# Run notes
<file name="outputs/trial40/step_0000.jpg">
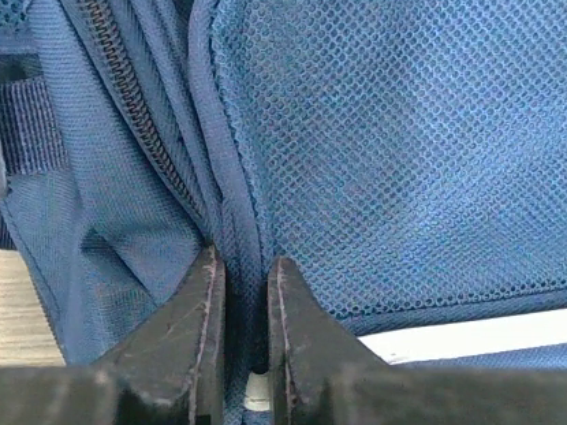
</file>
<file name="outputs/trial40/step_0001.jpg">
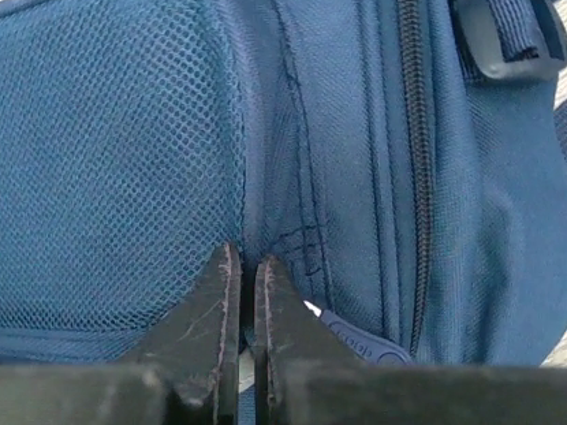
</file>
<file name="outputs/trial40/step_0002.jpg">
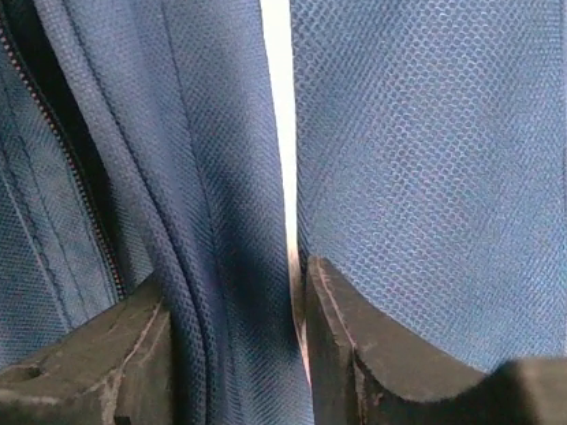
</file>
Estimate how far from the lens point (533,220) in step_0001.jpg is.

19.6 cm.

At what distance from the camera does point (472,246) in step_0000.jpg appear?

16.9 cm.

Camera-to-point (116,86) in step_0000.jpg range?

14.1 cm.

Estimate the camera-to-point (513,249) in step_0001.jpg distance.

18.4 cm.

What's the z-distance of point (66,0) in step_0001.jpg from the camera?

15.7 cm.

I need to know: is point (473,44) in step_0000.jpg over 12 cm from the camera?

Yes.

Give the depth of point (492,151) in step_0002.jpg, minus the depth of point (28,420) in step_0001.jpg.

13.1 cm.

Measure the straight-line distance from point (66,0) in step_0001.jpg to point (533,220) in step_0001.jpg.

15.8 cm.

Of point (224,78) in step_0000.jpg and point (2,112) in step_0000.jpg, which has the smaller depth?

Point (224,78) in step_0000.jpg.

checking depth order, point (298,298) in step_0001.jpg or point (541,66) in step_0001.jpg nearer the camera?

Point (298,298) in step_0001.jpg.

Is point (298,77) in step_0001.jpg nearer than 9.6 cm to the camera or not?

No.

